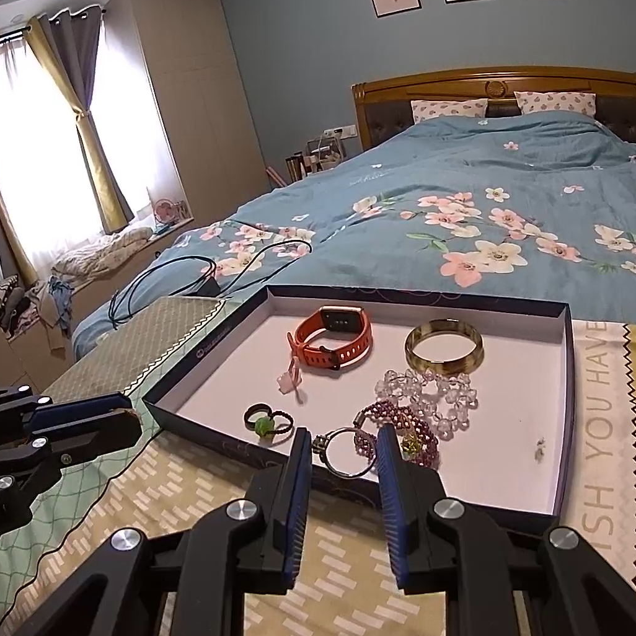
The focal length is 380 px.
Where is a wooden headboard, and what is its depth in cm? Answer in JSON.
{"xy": [382, 102], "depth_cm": 198.5}
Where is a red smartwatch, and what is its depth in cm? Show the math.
Location: (331, 317)
Endpoints: (296, 358), (367, 316)
Apparent span = √((367 − 296)² + (358 − 316)²) = 82 px
Actual span ≈ 7.0 cm
Distance = focal length × actual span ÷ apparent span = 380 × 7.0 ÷ 82 = 32.4 cm
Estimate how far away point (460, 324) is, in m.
0.306
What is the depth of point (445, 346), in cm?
29.9
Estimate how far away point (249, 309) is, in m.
0.380
